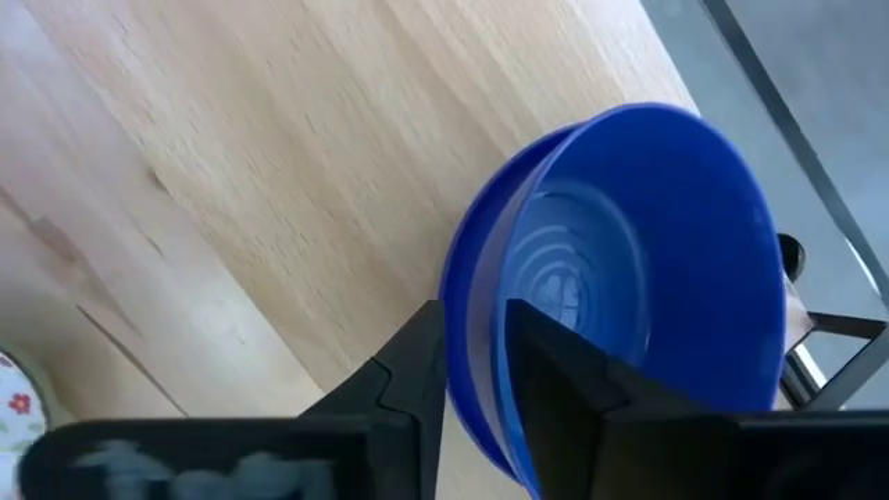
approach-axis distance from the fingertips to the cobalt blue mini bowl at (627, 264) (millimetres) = 63
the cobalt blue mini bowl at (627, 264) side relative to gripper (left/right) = right
